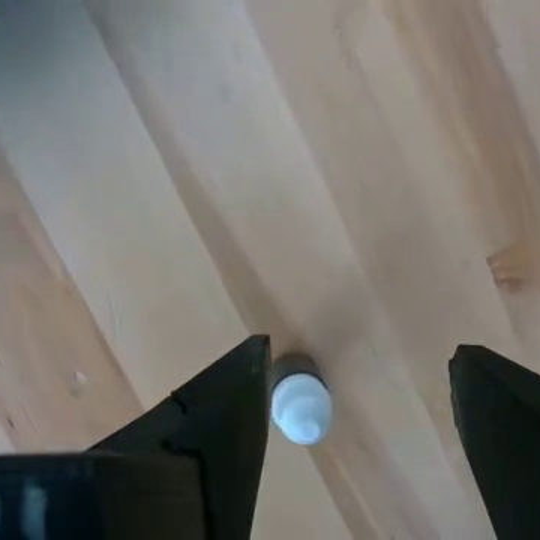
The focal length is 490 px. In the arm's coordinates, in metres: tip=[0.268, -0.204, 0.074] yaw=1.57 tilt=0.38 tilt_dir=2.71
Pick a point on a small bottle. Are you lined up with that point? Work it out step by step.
Small bottle: pixel (299, 390)
Going straight down, the gripper lands at: (321, 328)
Error right in the image: about -0.012 m
Error up in the image: about -0.013 m
Image right, in the arm's axes = (cos(yaw), sin(yaw)) = (cos(1.57), sin(1.57)) = (0.001, 1.000)
Image up, in the arm's axes = (-sin(yaw), cos(yaw)) = (-1.000, 0.001)
Move = error right * image right + error up * image up = -0.012 * (0.001, 1.000) + (-0.013) * (-1.000, 0.001) = (0.013, -0.012) m
New position = tip + move = (0.268, -0.204) + (0.013, -0.012) = (0.281, -0.216) m
Length of the move = sqrt(0.013^2 + (-0.012)^2) = 0.018 m
Lined up (within 0.02 m)? 0.018 < 0.02, so yes
